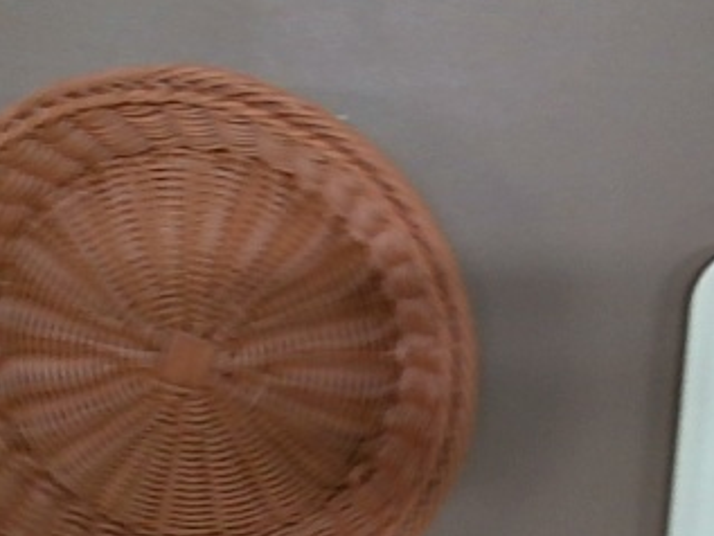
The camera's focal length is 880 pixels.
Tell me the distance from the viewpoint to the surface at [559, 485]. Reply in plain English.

The surface at [559, 485] lies at roughly 49.2 cm from the camera.

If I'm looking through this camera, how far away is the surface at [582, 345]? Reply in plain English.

The z-distance from the camera to the surface at [582, 345] is 48.0 cm.

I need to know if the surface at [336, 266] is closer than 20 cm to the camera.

nope

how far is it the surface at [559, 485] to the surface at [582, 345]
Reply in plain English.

The direct distance between the surface at [559, 485] and the surface at [582, 345] works out to 8.3 cm.

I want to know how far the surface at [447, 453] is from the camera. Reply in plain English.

Seen from the camera, the surface at [447, 453] lies at a depth of 43.0 cm.

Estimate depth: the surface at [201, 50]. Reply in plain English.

The surface at [201, 50] lies at roughly 45.9 cm from the camera.

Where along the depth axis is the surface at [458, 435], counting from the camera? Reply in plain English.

The surface at [458, 435] sits 42.7 cm from the camera.

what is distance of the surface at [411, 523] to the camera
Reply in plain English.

The camera sees the surface at [411, 523] at a depth of 43.7 cm.

